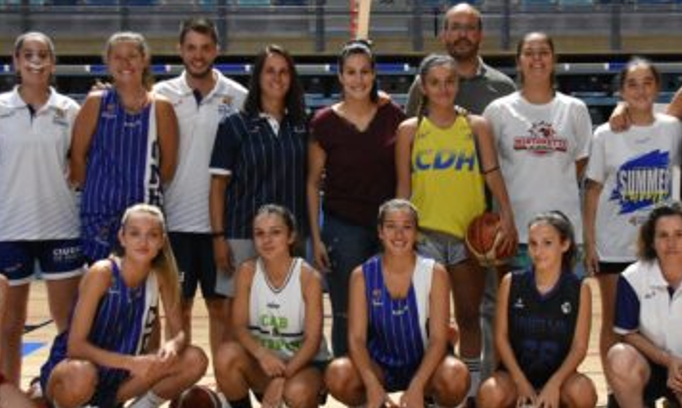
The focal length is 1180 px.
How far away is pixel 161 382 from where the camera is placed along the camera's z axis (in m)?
3.99

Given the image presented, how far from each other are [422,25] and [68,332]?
9165 millimetres

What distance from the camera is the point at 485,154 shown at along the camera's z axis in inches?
163

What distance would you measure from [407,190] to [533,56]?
0.66 m

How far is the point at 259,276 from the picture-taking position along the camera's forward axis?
4.07 metres

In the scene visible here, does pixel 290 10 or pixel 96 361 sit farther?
pixel 290 10

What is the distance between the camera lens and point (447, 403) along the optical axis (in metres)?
3.89

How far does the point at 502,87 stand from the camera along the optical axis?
4.51m

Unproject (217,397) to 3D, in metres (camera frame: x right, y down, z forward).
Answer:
(-0.44, 0.70, 4.22)

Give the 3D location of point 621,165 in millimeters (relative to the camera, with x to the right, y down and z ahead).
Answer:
(1009, -138, 4207)

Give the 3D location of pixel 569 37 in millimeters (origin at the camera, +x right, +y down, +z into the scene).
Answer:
(2517, -1831, 12940)

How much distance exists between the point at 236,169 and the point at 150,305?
57 centimetres

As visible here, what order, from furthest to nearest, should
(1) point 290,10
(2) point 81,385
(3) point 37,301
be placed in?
(1) point 290,10 → (3) point 37,301 → (2) point 81,385

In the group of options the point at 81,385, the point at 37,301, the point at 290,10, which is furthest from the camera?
the point at 290,10

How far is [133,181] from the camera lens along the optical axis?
4181mm

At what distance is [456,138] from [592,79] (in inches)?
345

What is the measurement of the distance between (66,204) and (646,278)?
2.07m

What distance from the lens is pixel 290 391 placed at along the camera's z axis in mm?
3940

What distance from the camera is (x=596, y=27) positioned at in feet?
43.0

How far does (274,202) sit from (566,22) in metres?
9.48

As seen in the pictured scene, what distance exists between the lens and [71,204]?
14.1 feet

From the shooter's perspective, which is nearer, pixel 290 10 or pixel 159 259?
pixel 159 259
